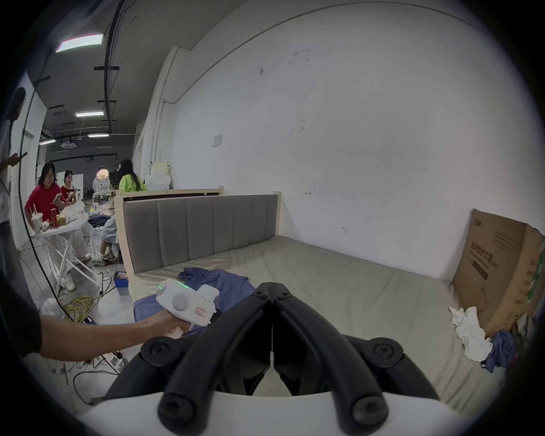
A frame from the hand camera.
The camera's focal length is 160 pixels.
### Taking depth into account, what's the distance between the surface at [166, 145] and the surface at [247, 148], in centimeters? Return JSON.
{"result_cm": 343.8}

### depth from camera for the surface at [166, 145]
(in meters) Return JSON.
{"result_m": 3.467}

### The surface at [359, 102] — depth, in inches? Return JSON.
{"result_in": 33.0}

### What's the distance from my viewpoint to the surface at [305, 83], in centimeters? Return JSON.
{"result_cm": 106.4}

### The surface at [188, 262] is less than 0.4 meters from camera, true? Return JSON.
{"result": false}

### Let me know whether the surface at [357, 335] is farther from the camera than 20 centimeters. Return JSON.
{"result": true}

